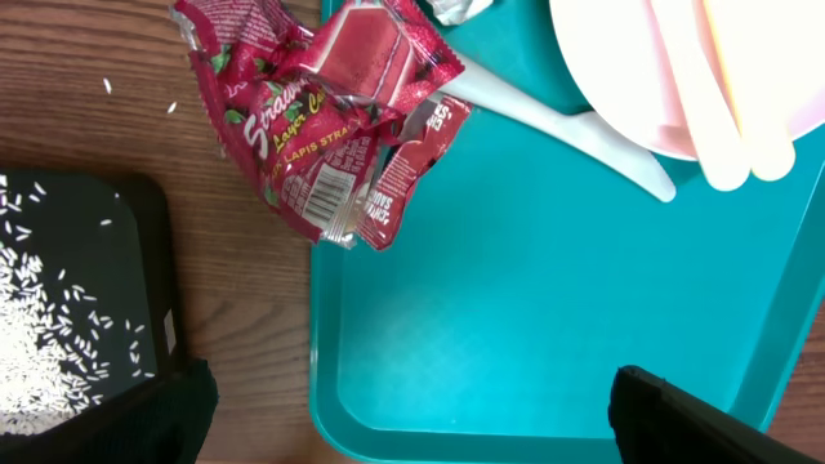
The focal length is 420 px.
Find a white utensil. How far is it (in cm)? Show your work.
Location: (714, 133)
Endpoints: (681, 99), (717, 86)
Size in pixels = √((717 - 681)² + (99 - 86)²) = 38 px
Actual size ≈ 1.7 cm
Depth = focal length · actual size / size in pixels = 420 · 1.7 / 38 = 18.8 cm
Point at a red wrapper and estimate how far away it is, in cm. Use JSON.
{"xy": [379, 53], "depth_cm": 18.0}
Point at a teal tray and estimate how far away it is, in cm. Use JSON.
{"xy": [551, 279], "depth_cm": 25.1}
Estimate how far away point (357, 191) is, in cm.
20.1
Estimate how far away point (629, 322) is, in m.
0.263
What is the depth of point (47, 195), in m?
0.219
